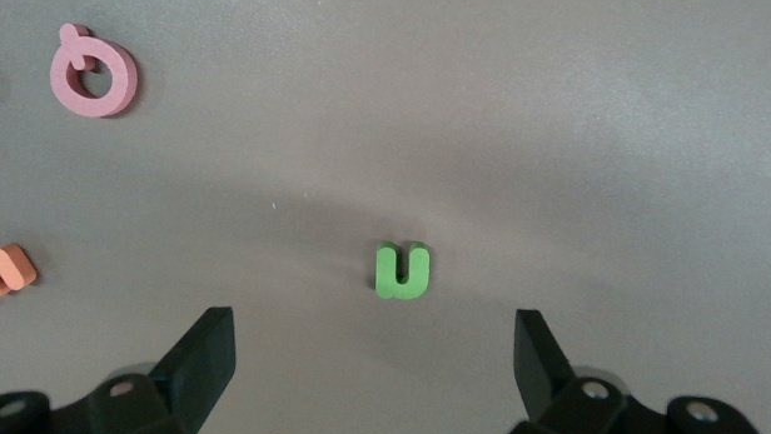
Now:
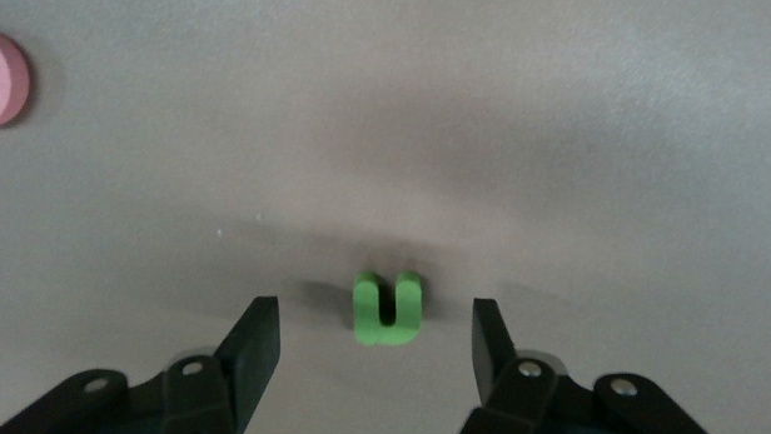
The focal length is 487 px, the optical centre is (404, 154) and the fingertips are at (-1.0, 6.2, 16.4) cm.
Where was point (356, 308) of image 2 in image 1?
[377, 268]
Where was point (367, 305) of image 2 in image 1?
[386, 267]
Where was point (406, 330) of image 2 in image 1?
[417, 287]
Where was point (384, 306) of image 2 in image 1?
[400, 267]
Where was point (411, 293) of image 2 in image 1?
[422, 257]
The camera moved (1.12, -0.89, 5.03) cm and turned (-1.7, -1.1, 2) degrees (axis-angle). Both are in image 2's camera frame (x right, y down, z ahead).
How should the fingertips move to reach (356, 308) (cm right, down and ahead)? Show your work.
Match in image 1: (377, 268)
Lens distortion: small
Without the rotation = (377, 268) rotated by (1.7, 1.1, -2) degrees = (390, 253)
Shift in y = 253 - 308 = -55 px
Pixels from centre = 253 - 154 = 99 px
Depth = (focal length × move down - pixels from centre × move ahead) / shift = (487 × (-0.89) - 99 × 5.03) / (-55) = (-433.43 - 497.97) / (-55) = -931.4 / (-55) = 16.9 cm
Right of the camera = (x - centre x) × depth / focal length = (356 - 404) × 16.9 / 487 = -1.7 cm
Down from the camera = (y - centre y) × depth / focal length = (308 - 154) × 16.9 / 487 = 5.3 cm
From the fingertips = (right, down, depth) - fingertips = (-1.7, 5.3, 16.9) - (-1.0, 6.2, 16.4) = (-0.7, -0.9, 0.5) cm
Between the fingers? maybe
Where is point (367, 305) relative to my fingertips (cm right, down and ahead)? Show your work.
Match in image 1: (386, 267)
Lens distortion: small
Without the rotation = (386, 267) rotated by (1.7, 1.1, -2) degrees = (399, 252)
Shift in y = 252 - 305 = -53 px
Pixels from centre = 252 - 154 = 98 px
Depth = (focal length × move down - pixels from centre × move ahead) / shift = (487 × (-0.89) - 98 × 5.03) / (-53) = (-433.43 - 492.94) / (-53) = -926.37 / (-53) = 17.5 cm
Right of the camera = (x - centre x) × depth / focal length = (367 - 404) × 17.5 / 487 = -1.3 cm
Down from the camera = (y - centre y) × depth / focal length = (305 - 154) × 17.5 / 487 = 5.4 cm
From the fingertips = (right, down, depth) - fingertips = (-1.3, 5.4, 17.5) - (-1.0, 6.2, 16.4) = (-0.3, -0.8, 1.1) cm
Between the fingers? maybe
